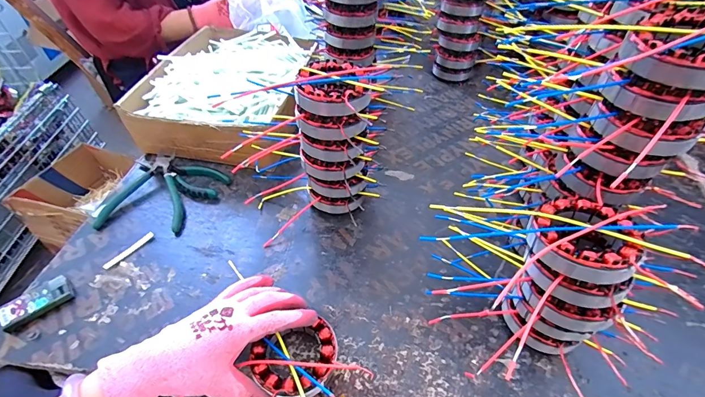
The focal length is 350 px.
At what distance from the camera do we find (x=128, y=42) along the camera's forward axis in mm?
858

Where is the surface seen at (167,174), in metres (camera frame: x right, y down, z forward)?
(-0.275, -0.035, 0.530)

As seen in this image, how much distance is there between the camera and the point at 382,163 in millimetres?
595

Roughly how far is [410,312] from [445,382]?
0.273ft

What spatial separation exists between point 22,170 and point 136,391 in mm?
1094

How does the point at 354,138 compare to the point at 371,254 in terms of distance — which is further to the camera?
the point at 371,254

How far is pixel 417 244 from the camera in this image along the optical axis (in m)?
0.48

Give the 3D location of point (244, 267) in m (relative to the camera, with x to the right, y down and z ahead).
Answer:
(-0.139, 0.089, 0.455)

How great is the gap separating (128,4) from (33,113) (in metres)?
0.55

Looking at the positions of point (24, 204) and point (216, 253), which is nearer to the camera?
point (216, 253)

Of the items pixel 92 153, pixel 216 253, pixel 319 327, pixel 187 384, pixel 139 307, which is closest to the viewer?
pixel 187 384

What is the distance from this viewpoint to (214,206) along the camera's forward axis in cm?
52.4

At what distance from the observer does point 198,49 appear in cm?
69.3

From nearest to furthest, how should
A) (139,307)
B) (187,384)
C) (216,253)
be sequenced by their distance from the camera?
1. (187,384)
2. (139,307)
3. (216,253)

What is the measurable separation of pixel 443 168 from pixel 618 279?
34.2 cm

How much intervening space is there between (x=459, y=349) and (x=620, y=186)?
9.25 inches

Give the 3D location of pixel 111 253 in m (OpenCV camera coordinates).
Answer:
(-0.314, 0.073, 0.463)

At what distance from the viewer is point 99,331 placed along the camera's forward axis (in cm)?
39.6

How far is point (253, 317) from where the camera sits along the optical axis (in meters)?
0.34

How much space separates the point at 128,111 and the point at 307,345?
42.8cm

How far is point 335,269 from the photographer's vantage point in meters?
0.46

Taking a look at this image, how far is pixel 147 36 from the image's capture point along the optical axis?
833 mm

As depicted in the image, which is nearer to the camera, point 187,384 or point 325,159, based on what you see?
point 187,384
